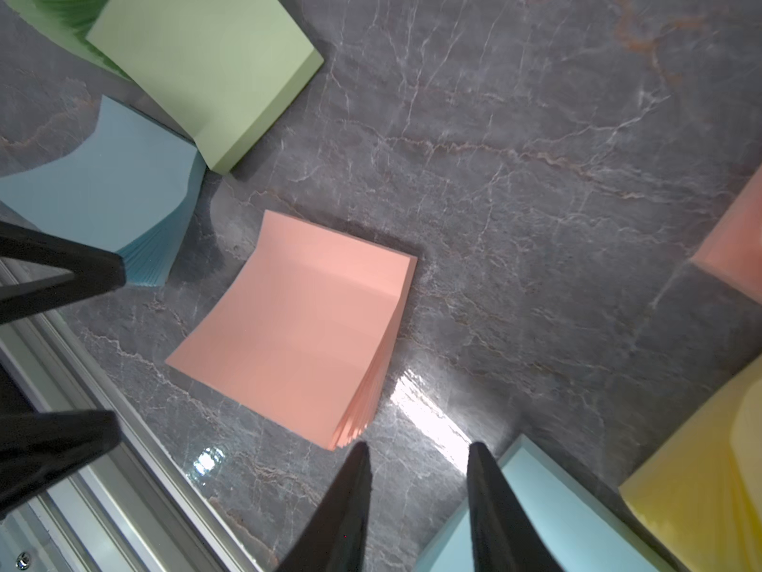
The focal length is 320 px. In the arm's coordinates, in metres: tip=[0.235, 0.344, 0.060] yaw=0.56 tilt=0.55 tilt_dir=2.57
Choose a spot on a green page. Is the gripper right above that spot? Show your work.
Green page: at (222, 60)
Going straight down, the gripper lands at: (447, 402)
Offset right in the image ≈ -0.108 m
Offset up in the image ≈ 0.150 m
Image right, in the arm's axes = (cos(yaw), sin(yaw)) = (cos(0.56), sin(0.56)) = (0.847, 0.531)
Image up, in the arm's axes = (-sin(yaw), cos(yaw)) = (-0.531, 0.847)
Move = offset right * image right + offset up * image up = -0.108 * (0.847, 0.531) + 0.150 * (-0.531, 0.847) = (-0.171, 0.070) m
New position = tip + move = (0.235, 0.344) + (-0.171, 0.070) = (0.064, 0.414) m
Length of the move = sqrt((-0.171)^2 + 0.070^2) = 0.185 m
Lined up (within 0.02 m)? 0.185 >= 0.02, so no
